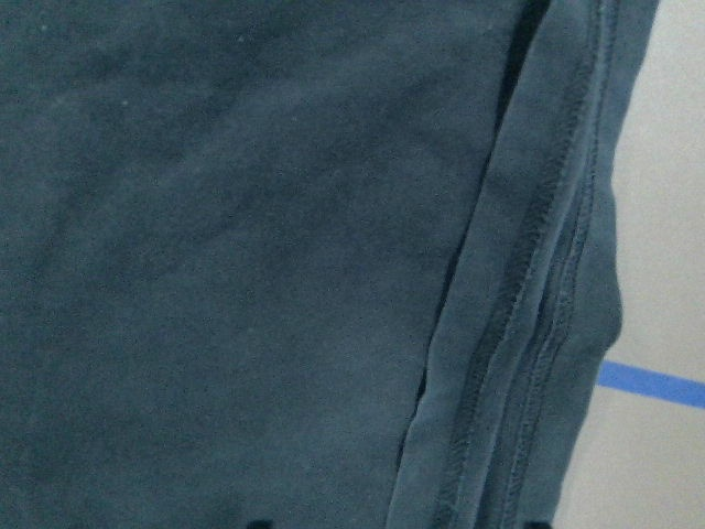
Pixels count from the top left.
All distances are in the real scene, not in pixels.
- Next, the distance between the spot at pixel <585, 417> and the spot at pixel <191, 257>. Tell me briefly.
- The distance is about 14.5 centimeters.
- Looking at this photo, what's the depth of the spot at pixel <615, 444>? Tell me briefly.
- I'd say 19.2 centimeters.
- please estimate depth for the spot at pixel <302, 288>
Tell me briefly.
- I'd say 16.7 centimeters.
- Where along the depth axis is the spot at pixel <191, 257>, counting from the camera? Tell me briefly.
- 16.1 centimeters.
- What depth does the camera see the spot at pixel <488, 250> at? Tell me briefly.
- It's roughly 16.7 centimeters from the lens.
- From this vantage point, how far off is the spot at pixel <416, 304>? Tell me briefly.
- Its depth is about 17.1 centimeters.
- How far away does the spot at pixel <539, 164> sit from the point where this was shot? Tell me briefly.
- About 16.3 centimeters from the camera.
